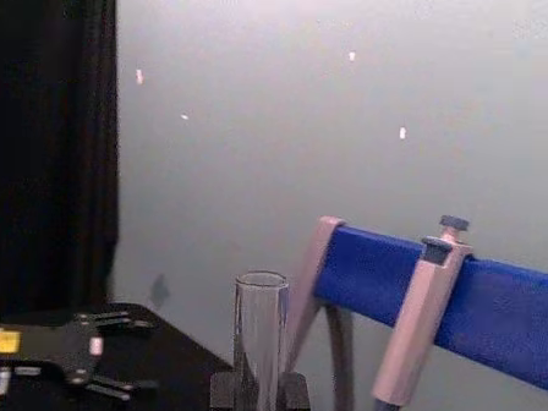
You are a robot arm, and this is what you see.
How far does the spot at pixel (469, 367) lie from the point of view of this shot (centimeters)? Number only.
Answer: 45.9
Find the depth of the tube at (259, 333). Measure in centimeters. Number only.
Answer: 13.7
For the spot at pixel (62, 65) and the spot at pixel (359, 6), whose distance to the camera is larger?
Answer: spot at pixel (62, 65)
Give me the depth of the spot at pixel (119, 245). Measure in centimeters. Number only.
Answer: 105.2
70 cm — is the spot at pixel (365, 277) closer than that to the camera?
Answer: yes
Could you estimate how far the spot at pixel (103, 67) is from the camera (centimeters)? Number only.
Answer: 101.8
